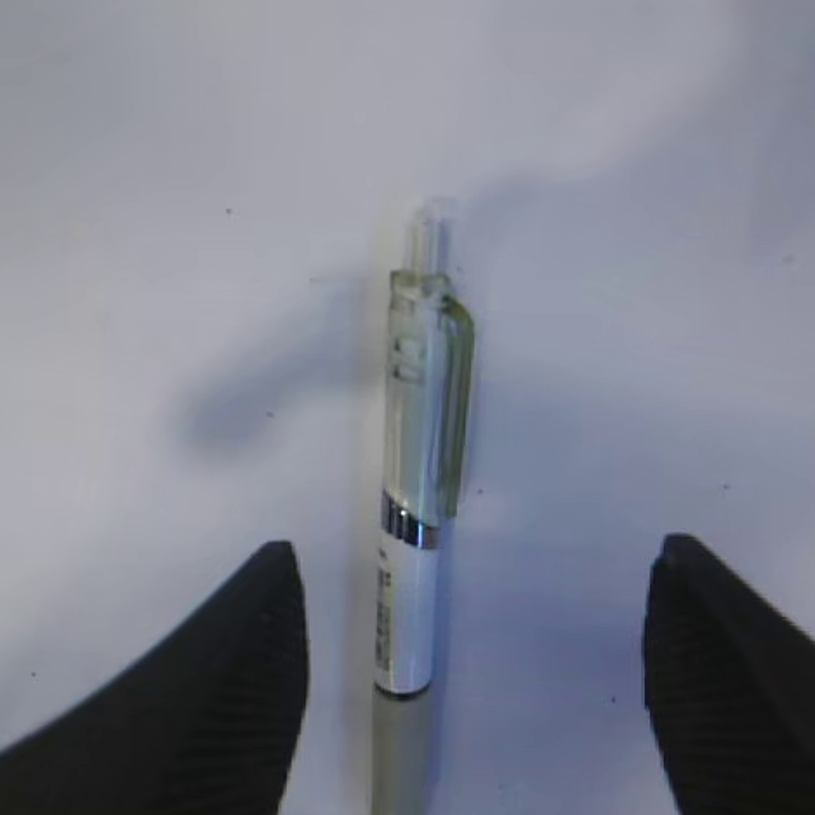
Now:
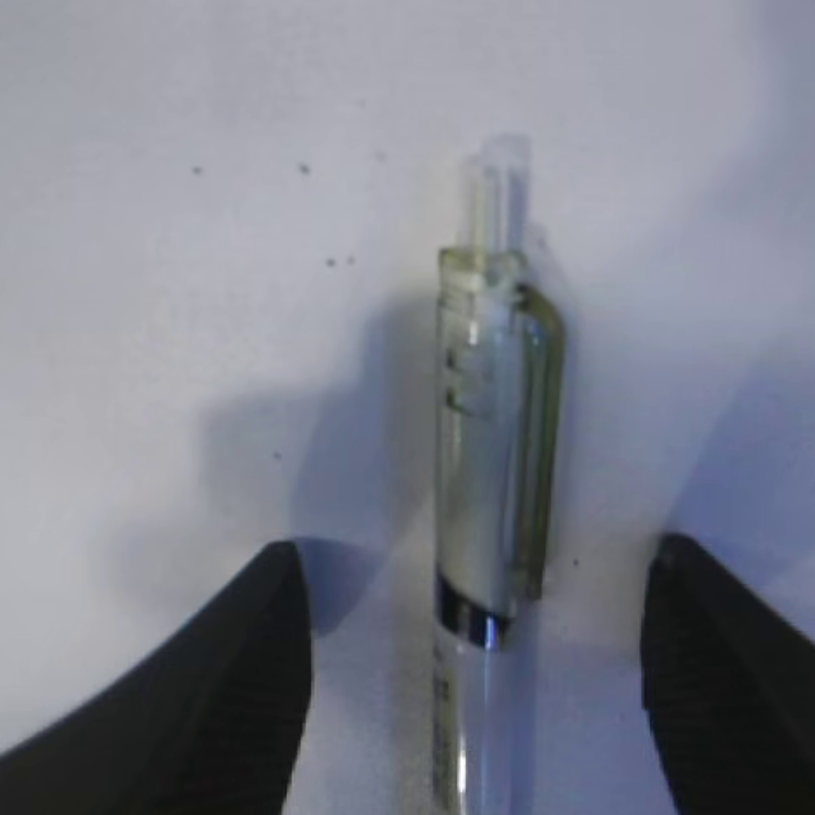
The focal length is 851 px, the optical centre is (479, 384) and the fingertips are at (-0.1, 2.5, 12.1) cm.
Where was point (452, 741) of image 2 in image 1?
[392, 617]
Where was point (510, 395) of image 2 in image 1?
[437, 369]
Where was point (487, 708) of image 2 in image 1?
[418, 592]
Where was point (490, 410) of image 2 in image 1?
[423, 379]
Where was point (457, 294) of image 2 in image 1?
[403, 301]
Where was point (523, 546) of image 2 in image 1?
[444, 475]
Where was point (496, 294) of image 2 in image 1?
[429, 302]
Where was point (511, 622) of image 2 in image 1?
[435, 530]
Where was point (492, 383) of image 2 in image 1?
[425, 360]
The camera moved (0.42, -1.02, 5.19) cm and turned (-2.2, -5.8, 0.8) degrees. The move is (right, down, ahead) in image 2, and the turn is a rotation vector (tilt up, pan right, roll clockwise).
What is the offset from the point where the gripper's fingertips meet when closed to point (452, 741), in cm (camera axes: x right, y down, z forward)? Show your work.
In image 1: (392, 617)
Lens distortion: small
Without the rotation = (392, 617) rotated by (2.2, 5.8, -0.8) degrees = (482, 582)
Disparity in y = 582 - 741 = -159 px
Pixels from centre = 582 - 384 = 198 px
Depth = (focal length * move down - pixels from centre * move ahead) / disparity = (851 * (-1.02) - 198 * 5.19) / (-159) = (-868.02 - 1027.62) / (-159) = -1895.64 / (-159) = 11.9 cm
Right of the camera = (x - centre x) * depth / focal length = (452 - 479) * 11.9 / 851 = -0.4 cm
Down from the camera = (y - centre y) * depth / focal length = (741 - 384) * 11.9 / 851 = 5.0 cm
Offset = (right, down, depth) - fingertips = (-0.4, 5.0, 11.9) - (-0.1, 2.5, 12.1) = (-0.3, 2.5, -0.2) cm
Between the fingers? no
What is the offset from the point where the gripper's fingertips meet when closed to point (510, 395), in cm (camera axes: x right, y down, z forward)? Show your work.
In image 1: (437, 369)
Lens distortion: small
Without the rotation = (437, 369) rotated by (2.2, 5.8, -0.8) degrees = (523, 336)
Disparity in y = 336 - 395 = -59 px
Pixels from centre = 336 - 384 = -48 px
Depth = (focal length * move down - pixels from centre * move ahead) / disparity = (851 * (-1.02) - (-48) * 5.19) / (-59) = (-868.02 - (-249.12)) / (-59) = -618.9 / (-59) = 10.5 cm
Right of the camera = (x - centre x) * depth / focal length = (510 - 479) * 10.5 / 851 = 0.4 cm
Down from the camera = (y - centre y) * depth / focal length = (395 - 384) * 10.5 / 851 = 0.1 cm
Offset = (right, down, depth) - fingertips = (0.4, 0.1, 10.5) - (-0.1, 2.5, 12.1) = (0.5, -2.4, -1.6) cm
Between the fingers? no
